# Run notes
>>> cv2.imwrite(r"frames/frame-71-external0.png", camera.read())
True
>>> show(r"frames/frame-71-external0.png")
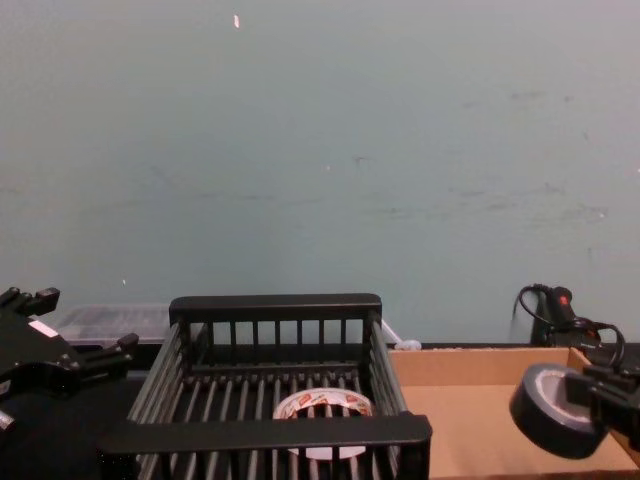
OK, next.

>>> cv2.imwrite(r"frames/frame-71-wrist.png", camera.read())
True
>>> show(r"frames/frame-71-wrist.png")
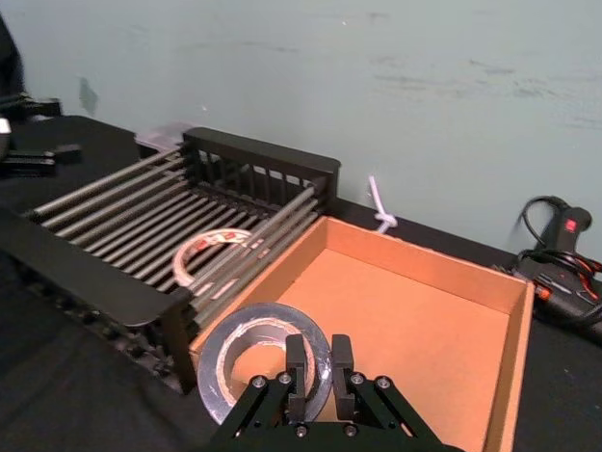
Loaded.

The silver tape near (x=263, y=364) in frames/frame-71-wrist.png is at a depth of two hundred ninety-three millimetres.
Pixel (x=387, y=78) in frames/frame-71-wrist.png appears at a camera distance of four hundred eleven millimetres.
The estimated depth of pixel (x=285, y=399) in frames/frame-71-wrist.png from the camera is one hundred forty-nine millimetres.
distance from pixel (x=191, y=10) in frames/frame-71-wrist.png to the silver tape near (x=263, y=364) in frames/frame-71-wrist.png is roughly four hundred eighty-four millimetres
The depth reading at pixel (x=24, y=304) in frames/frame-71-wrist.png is three hundred fifty-four millimetres.
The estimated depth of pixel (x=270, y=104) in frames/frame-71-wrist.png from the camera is five hundred twenty-one millimetres.
